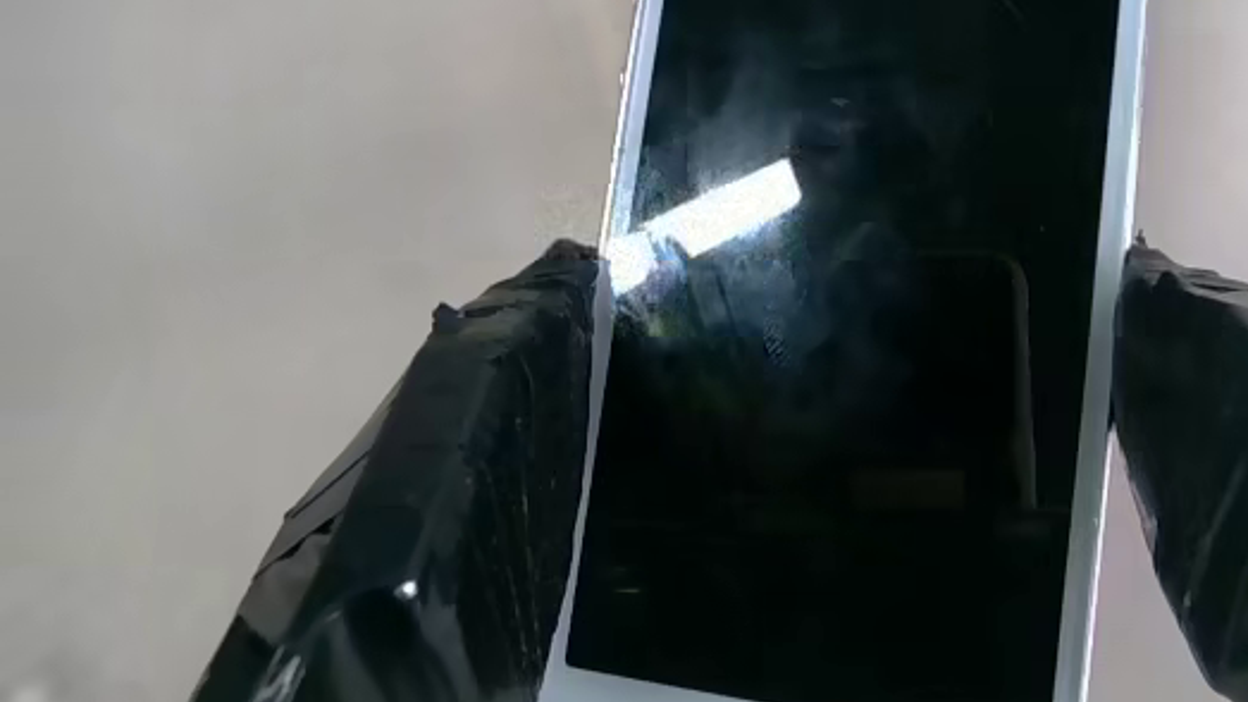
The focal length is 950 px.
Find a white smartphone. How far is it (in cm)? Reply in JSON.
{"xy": [872, 185], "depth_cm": 10.0}
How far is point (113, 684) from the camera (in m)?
0.11
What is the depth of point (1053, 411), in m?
0.09
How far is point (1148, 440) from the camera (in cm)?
8.7
